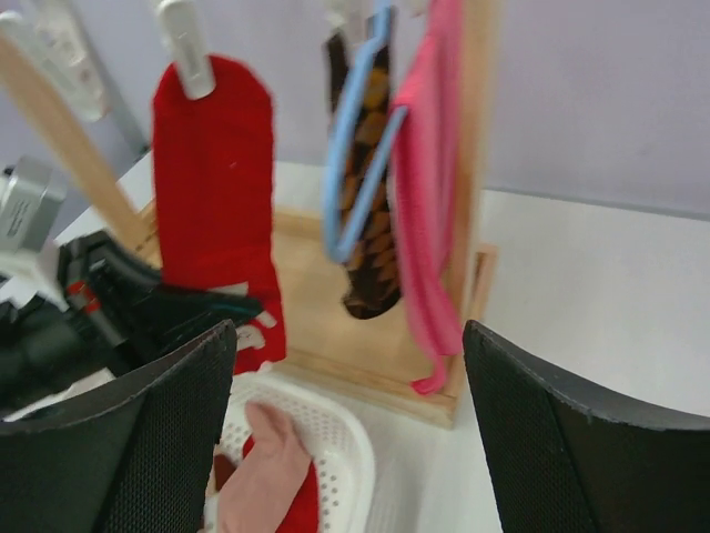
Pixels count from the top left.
Prompt: The white clip located at 191,69 stays put; to reach it, must the pale pink sock located at 257,496 move farther from the camera or closer to it?
Response: closer

Prompt: gripper needs to avoid the pale pink sock located at 257,496 — move left or right?
Response: right

Prompt: Compared with the white clip located at 191,69, is the pink cloth located at 425,144 further right or left in the photo?
Response: right

Prompt: Which is true of the pink cloth located at 425,144 compared with the pale pink sock located at 257,496: it is farther from the camera, or it is closer to the camera?
Response: closer

Prompt: Toward the pink cloth located at 425,144 in the image: is the pale pink sock located at 257,496 moved up or down?
Response: up

Prompt: Relative to where the white clip located at 191,69 is in the frame, is the pale pink sock located at 257,496 up or down?
Response: down

